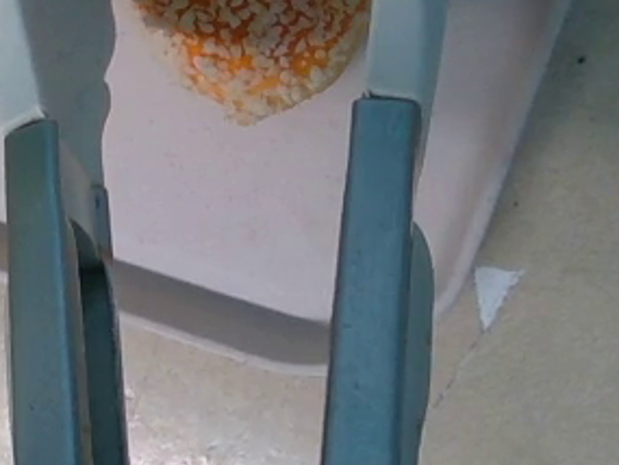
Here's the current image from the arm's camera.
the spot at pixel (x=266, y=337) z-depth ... 0.19 m
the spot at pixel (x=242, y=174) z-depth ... 0.19 m
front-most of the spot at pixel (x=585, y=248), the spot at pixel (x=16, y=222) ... The spot at pixel (x=16, y=222)
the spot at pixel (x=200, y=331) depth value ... 0.19 m
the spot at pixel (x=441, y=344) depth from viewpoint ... 0.19 m
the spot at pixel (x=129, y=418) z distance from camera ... 0.20 m
